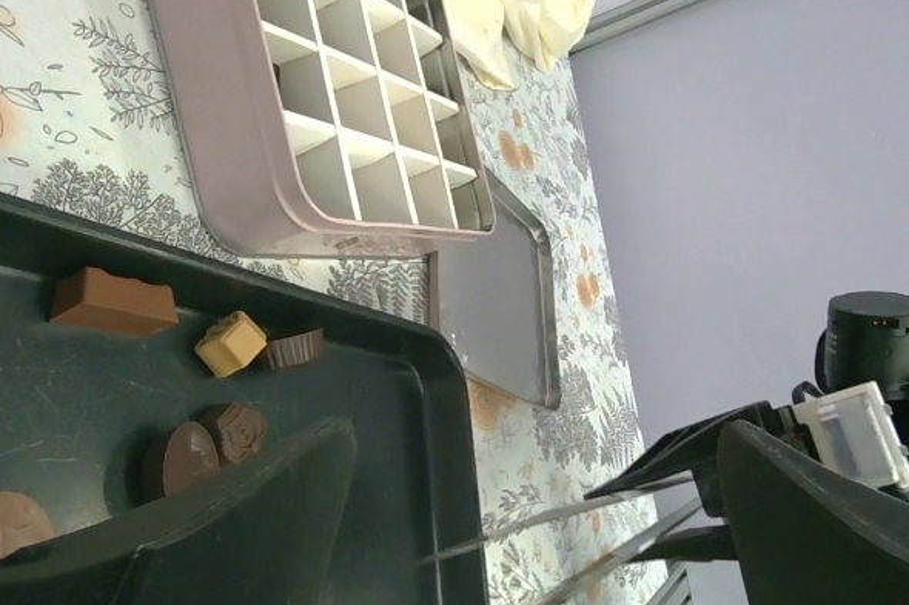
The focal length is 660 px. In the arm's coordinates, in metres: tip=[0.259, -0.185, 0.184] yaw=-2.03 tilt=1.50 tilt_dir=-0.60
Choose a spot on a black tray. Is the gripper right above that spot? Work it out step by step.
Black tray: at (36, 404)
Spot straight below the gripper: (63, 525)
Error right in the image ≈ -0.023 m
Error up in the image ≈ 0.035 m
Image right, in the arm's axes = (cos(yaw), sin(yaw)) = (cos(-2.03), sin(-2.03)) = (-0.443, -0.896)
Image up, in the arm's axes = (-sin(yaw), cos(yaw)) = (0.896, -0.443)
Move = error right × image right + error up × image up = -0.023 × (-0.443, -0.896) + 0.035 × (0.896, -0.443) = (0.042, 0.005) m
Goal = tip + move = (0.259, -0.185) + (0.042, 0.005) = (0.301, -0.180) m
Length of the move = √(0.042² + 0.005²) = 0.042 m
Lined up (within 0.02 m)? 0.042 ≥ 0.02, so no
